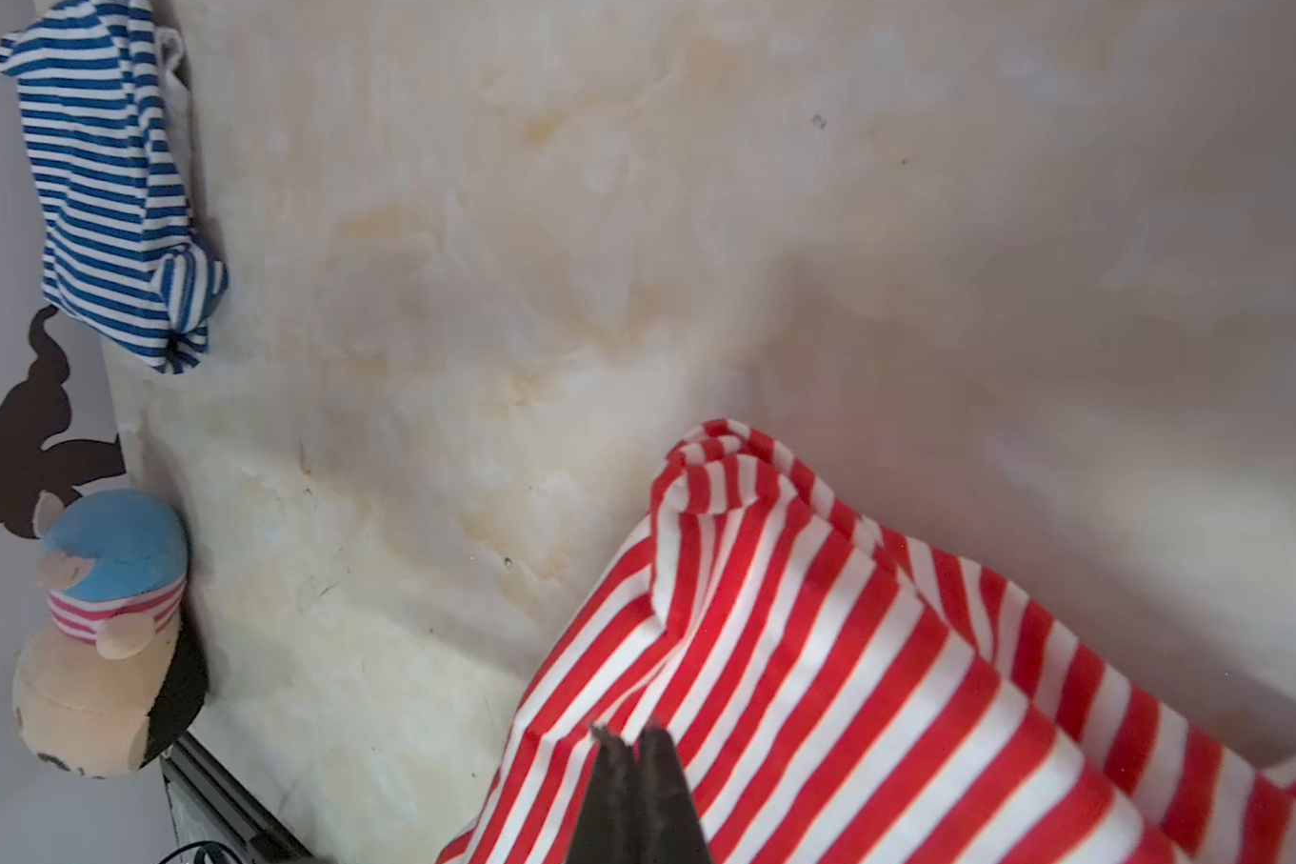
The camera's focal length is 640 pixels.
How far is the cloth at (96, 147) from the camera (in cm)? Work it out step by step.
Real span ≈ 19.9 cm
Opposite edges: (56, 6), (160, 370)
Span in the image = √((160 − 56)² + (370 − 6)²) = 379 px
Distance from the camera = focal length × real span / span in the image = 640 × 19.9 / 379 = 33.6 cm
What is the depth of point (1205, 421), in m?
0.11
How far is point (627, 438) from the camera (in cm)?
18.7
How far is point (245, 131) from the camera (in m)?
0.29
